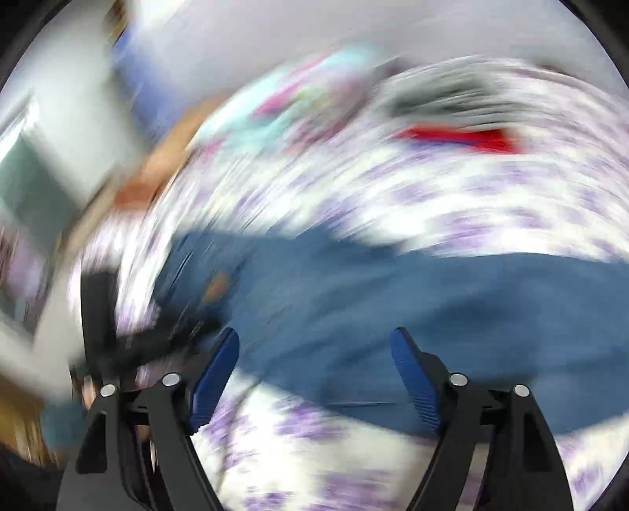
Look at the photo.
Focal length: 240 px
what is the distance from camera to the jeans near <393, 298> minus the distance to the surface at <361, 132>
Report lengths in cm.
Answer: -19.1
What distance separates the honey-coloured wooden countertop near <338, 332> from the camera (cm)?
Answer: not in view
